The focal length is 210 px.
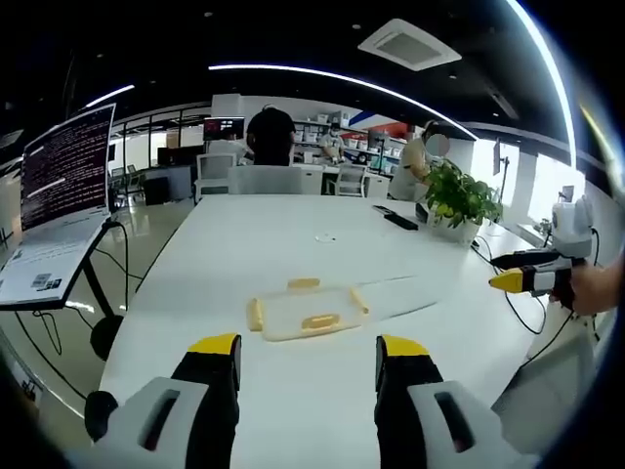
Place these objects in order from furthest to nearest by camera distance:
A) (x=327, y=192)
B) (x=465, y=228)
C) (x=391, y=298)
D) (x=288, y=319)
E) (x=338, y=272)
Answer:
(x=327, y=192) > (x=465, y=228) > (x=338, y=272) > (x=391, y=298) > (x=288, y=319)

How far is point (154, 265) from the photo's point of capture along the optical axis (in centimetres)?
39.8

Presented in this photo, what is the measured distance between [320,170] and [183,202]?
2941 millimetres

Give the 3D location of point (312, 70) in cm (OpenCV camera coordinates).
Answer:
(7.9, -354.4, 318.9)

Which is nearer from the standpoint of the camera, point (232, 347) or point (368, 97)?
point (232, 347)

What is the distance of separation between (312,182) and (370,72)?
3151mm

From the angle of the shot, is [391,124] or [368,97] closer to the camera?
[368,97]

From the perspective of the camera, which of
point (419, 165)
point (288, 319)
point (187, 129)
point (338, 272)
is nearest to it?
point (288, 319)

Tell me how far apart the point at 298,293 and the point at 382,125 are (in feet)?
21.73

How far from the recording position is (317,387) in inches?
8.33

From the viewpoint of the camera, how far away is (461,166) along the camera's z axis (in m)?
5.06

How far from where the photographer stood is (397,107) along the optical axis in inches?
192.72

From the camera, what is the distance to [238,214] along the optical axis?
0.77m

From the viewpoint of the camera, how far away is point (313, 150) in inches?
210.25

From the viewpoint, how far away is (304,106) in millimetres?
4967

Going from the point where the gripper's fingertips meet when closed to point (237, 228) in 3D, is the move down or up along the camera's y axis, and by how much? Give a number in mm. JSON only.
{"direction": "up", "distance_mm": 96}

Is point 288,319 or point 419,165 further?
point 419,165

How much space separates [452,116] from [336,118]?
3640 mm

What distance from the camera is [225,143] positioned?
7.483 ft

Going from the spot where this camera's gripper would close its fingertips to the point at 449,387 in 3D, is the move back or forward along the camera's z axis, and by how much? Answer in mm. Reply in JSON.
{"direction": "back", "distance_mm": 76}

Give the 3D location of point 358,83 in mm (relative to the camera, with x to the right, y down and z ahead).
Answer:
(1093, -3485, 3460)

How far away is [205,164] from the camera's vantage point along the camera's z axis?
2036mm

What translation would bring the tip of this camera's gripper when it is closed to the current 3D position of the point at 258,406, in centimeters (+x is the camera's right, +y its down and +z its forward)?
(-5.6, 14.0, 5.3)

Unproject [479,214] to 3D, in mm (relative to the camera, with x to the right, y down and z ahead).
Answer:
(693, -112, 620)

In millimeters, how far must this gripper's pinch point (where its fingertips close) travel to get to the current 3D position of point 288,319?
210

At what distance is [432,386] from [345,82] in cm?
587.0

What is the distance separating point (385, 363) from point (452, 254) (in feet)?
2.35
